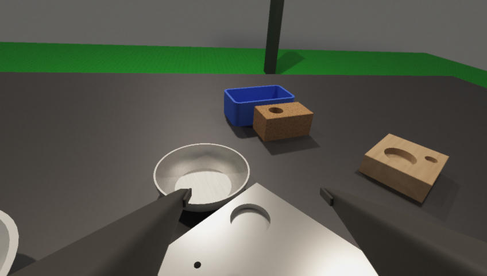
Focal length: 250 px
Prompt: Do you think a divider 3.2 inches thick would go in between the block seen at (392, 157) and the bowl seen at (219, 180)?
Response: Yes

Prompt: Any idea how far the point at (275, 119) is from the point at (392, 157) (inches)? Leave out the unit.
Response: 5.7

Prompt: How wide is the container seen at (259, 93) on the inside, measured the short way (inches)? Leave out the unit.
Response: 2.0

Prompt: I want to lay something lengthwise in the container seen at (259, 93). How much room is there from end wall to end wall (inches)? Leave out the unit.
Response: 3.7

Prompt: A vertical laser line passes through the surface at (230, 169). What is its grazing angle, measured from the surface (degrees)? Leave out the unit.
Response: 56

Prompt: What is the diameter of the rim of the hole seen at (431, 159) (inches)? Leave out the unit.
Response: 0.5

